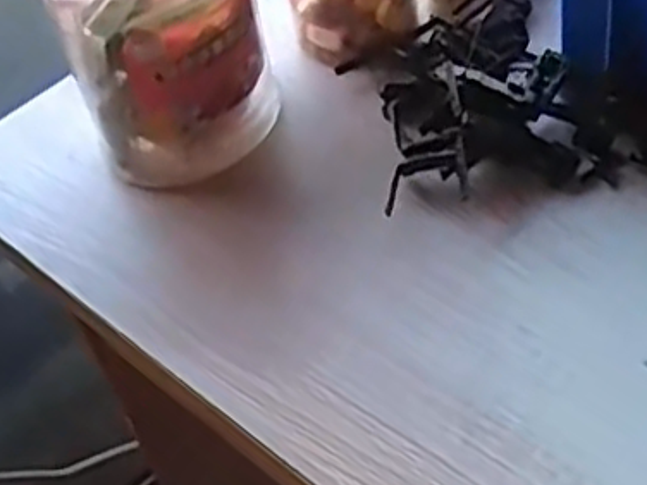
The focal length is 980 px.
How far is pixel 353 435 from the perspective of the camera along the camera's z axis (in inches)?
18.47

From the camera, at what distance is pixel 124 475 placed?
1.215 meters

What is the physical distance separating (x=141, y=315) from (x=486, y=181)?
204 mm

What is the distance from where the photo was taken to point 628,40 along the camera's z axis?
52.6 centimetres

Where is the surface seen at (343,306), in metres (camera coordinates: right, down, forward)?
(0.011, 0.034, 0.520)

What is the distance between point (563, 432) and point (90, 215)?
11.85 inches

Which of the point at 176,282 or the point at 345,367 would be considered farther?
the point at 176,282

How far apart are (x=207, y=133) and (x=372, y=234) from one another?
118 mm

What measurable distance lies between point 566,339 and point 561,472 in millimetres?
72

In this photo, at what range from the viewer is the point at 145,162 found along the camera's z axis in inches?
23.37

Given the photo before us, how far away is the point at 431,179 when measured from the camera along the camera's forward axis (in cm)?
55.5

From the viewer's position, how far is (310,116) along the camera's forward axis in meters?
0.621

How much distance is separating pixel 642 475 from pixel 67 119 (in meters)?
0.408

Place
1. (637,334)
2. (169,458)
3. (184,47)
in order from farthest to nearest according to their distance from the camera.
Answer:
1. (169,458)
2. (184,47)
3. (637,334)

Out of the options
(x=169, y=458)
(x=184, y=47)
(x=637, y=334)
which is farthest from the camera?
(x=169, y=458)

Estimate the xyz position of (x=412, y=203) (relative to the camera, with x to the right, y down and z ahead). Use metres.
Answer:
(0.049, -0.022, 0.546)

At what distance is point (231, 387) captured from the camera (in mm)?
498

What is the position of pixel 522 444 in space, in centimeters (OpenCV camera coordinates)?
(9.2, 9.4, 45.2)

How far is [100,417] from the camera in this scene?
1215 millimetres

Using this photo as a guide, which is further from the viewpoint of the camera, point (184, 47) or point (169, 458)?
point (169, 458)

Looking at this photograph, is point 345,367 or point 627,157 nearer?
point 345,367

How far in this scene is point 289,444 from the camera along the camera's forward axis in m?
0.466

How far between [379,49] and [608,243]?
0.209 m
